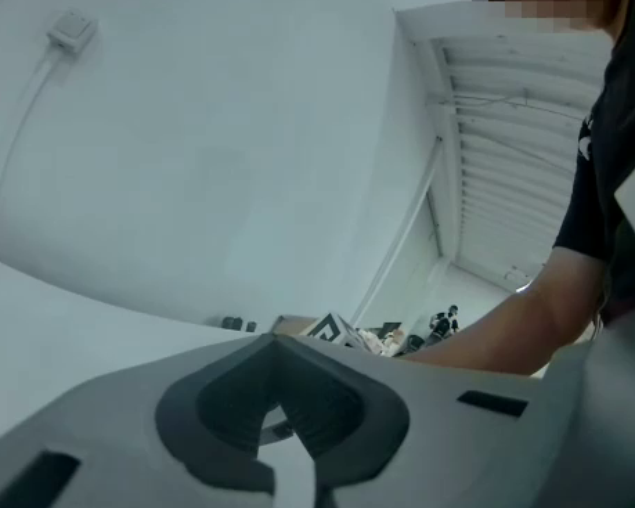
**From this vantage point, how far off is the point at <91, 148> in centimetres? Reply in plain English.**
The depth is 25.3 centimeters.

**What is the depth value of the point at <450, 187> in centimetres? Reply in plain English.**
226.1 centimeters, roughly.

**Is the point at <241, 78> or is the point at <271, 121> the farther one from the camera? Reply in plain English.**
The point at <271, 121>, it's more distant.

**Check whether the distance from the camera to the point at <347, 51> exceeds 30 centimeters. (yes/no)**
yes

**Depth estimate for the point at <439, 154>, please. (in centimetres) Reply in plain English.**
That's 168.6 centimeters.

